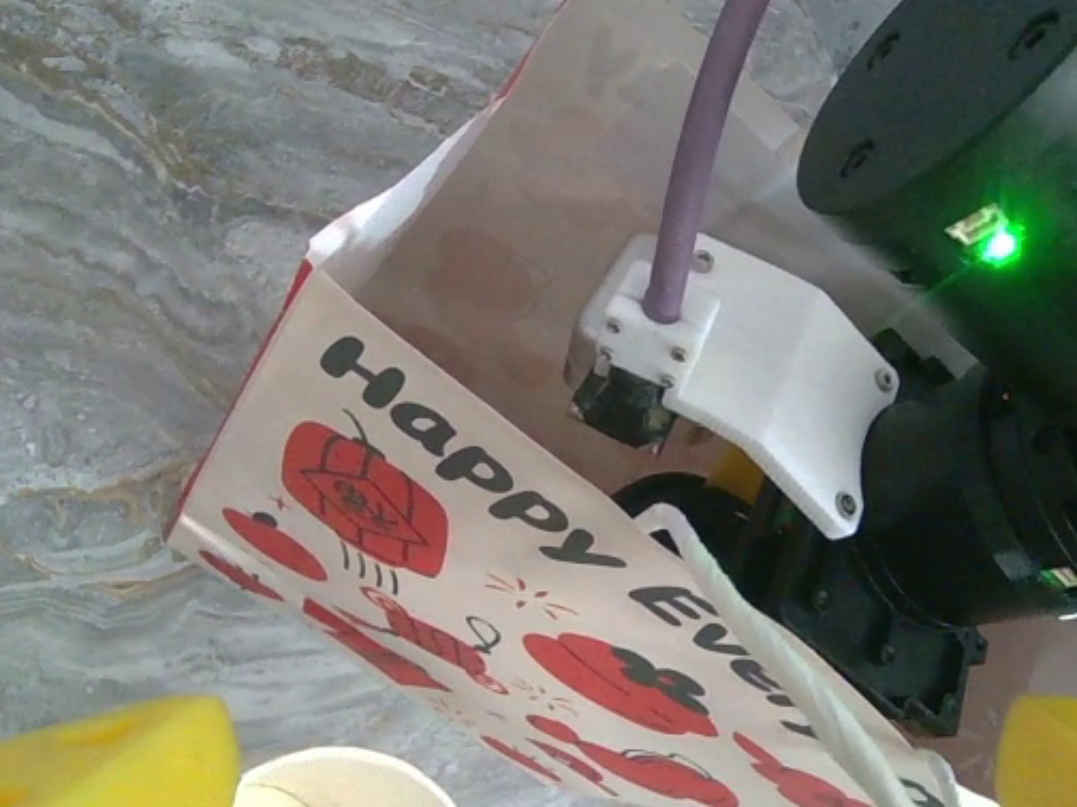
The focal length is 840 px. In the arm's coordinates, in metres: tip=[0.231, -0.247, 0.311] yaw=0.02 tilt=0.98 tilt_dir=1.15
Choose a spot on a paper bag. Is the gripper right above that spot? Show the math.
Paper bag: pixel (368, 496)
Going straight down, the gripper lands at: (292, 764)
Gap right in the picture ≈ -0.002 m
Gap up in the picture ≈ 0.059 m
Picture right, in the arm's axes = (cos(yaw), sin(yaw)) = (cos(0.02), sin(0.02)) = (1.000, 0.020)
Picture up, in the arm's axes = (-sin(yaw), cos(yaw)) = (-0.020, 1.000)
Move = gap right · picture right + gap up · picture up = -0.002 · (1.000, 0.020) + 0.059 · (-0.020, 1.000) = (-0.003, 0.059) m
New position = tip + move = (0.231, -0.247) + (-0.003, 0.059) = (0.228, -0.188) m
Distance to move = √((-0.003)² + 0.059²) = 0.059 m
Lined up (within 0.02 m)? 0.059 ≥ 0.02, so no
